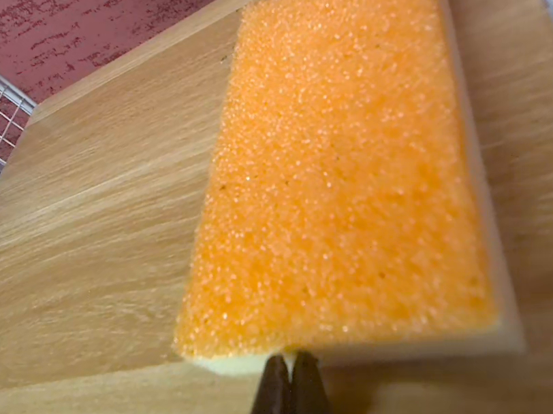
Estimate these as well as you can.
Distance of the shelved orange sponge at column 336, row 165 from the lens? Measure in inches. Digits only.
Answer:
4.2
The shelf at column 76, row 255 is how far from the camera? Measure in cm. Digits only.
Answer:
19.1
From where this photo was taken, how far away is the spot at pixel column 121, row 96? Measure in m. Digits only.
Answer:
0.241
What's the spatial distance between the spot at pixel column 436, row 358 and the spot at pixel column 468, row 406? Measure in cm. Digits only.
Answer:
0.9
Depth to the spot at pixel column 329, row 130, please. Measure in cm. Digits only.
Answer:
11.2
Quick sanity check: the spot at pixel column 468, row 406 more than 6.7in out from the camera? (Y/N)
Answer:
N.
